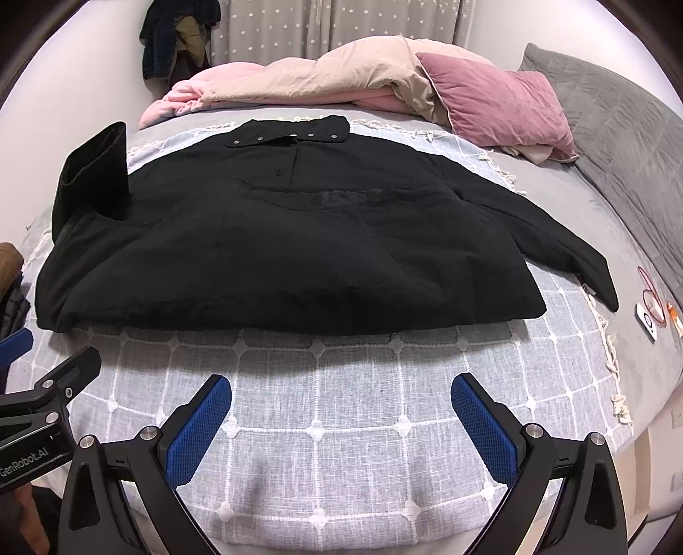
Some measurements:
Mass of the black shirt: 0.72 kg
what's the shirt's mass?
The black shirt's mass is 0.72 kg.

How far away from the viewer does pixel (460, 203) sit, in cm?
About 25.7 cm.

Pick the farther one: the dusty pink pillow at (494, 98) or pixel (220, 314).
The dusty pink pillow at (494, 98).

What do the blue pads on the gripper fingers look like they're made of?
Textured rubber or soft plastic

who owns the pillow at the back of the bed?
Can't tell from the photo

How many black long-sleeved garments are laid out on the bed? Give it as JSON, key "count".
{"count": 1}

